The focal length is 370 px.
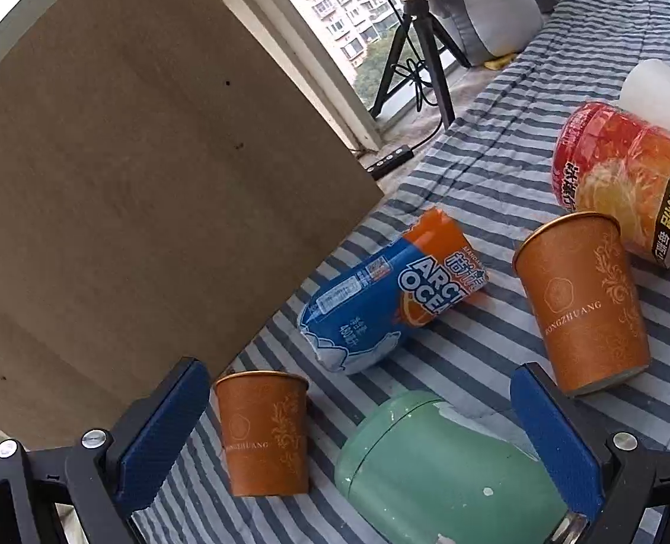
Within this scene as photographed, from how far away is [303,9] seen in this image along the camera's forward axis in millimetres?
397

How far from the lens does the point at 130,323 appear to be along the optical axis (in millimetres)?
331

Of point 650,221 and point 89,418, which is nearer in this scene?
point 650,221

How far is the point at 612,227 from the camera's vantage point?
15.6cm

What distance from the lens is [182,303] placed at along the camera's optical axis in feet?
1.148

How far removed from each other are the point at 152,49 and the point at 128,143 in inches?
3.59

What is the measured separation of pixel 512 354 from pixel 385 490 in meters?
0.122

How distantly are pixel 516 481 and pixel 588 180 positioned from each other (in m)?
0.171

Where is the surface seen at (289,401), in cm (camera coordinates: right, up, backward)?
(-3.2, -8.9, -24.0)

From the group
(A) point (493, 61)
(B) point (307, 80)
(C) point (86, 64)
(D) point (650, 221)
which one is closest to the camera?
(D) point (650, 221)

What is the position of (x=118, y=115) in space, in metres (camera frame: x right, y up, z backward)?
(-0.200, 0.138, -0.269)

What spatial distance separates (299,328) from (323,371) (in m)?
0.065

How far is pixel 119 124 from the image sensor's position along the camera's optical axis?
27.2 cm

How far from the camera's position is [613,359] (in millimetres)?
128

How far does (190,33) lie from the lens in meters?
0.270

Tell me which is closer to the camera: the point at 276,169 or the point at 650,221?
the point at 650,221

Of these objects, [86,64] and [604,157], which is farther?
[86,64]

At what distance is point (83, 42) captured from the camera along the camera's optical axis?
0.745ft

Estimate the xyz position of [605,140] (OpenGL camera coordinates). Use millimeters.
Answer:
(158, 76, -161)

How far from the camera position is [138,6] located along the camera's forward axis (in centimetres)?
23.7

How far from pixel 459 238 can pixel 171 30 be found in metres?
0.312

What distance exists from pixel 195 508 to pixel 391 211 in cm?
35.1

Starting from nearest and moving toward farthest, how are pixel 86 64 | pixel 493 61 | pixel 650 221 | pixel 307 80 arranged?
pixel 650 221 → pixel 86 64 → pixel 307 80 → pixel 493 61
